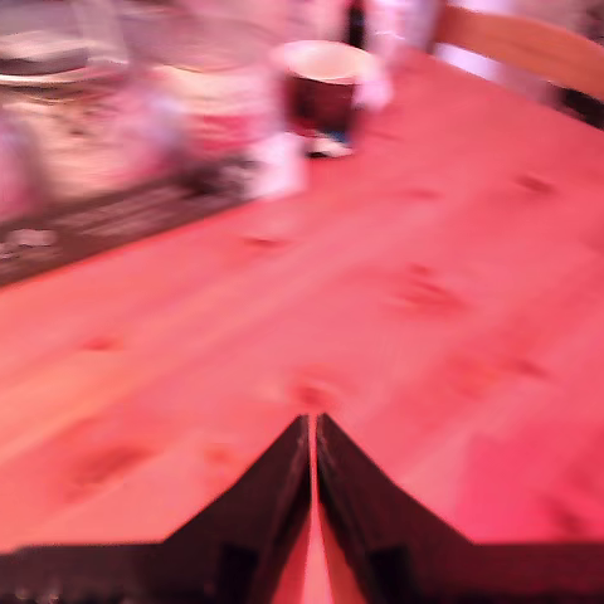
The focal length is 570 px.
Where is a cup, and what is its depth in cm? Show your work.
Location: (327, 74)
Endpoints: (325, 40), (325, 156)
Apparent span = 156 - 40 = 116 px
True span: about 10.6 cm
Distance from the camera = focal length * true span / apparent span = 570 * 10.6 / 116 = 52.1 cm
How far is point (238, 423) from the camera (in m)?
0.333
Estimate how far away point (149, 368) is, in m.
0.358
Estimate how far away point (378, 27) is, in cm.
60.3
